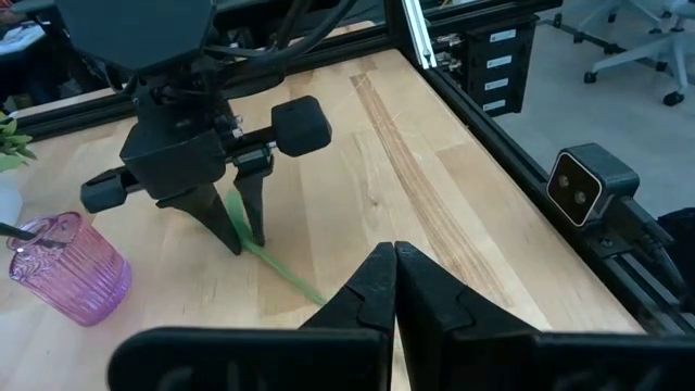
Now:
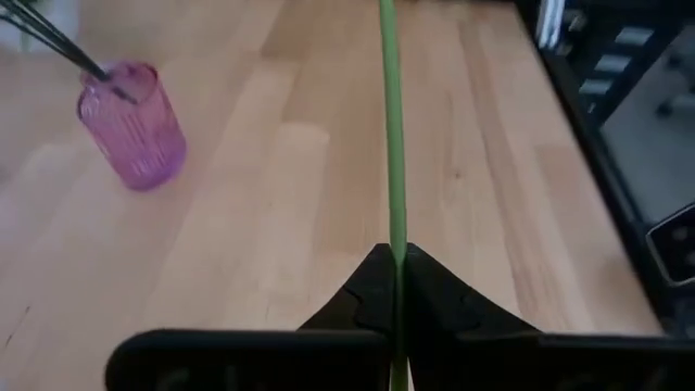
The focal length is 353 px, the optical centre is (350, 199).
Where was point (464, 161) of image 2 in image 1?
[379, 189]
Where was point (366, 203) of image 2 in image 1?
[300, 258]
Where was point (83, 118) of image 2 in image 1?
[17, 279]
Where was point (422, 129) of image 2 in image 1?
[338, 176]
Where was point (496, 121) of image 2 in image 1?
[401, 145]
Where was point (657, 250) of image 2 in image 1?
[556, 202]
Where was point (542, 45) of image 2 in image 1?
[425, 69]
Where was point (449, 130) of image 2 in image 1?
[361, 168]
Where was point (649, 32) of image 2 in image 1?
[513, 28]
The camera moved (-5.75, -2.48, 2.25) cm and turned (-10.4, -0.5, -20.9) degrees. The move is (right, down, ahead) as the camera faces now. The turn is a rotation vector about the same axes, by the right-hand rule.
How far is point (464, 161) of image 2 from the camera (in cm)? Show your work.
Same point in image 1: (379, 189)
Lens distortion: small
Corrected for the turn = (379, 189) rotated by (10.4, 0.5, 20.9) degrees = (396, 137)
Disparity in x = 396 - 464 = -68 px
Pixels from centre = 396 - 350 = 46 px
Depth = (focal length · move right - pixels from centre · move ahead) / disparity = (353 · (-5.75) - 46 · 2.25) / (-68) = (-2029.75 - 103.5) / (-68) = -2133.25 / (-68) = 31.4 cm
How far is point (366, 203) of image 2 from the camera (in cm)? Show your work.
Same point in image 1: (300, 258)
Lens distortion: small
Corrected for the turn = (300, 258) rotated by (10.4, 0.5, 20.9) degrees = (297, 174)
Disparity in x = 297 - 366 = -69 px
Pixels from centre = 297 - 350 = -53 px
Depth = (focal length · move right - pixels from centre · move ahead) / disparity = (353 · (-5.75) - (-53) · 2.25) / (-69) = (-2029.75 - (-119.25)) / (-69) = -1910.5 / (-69) = 27.7 cm
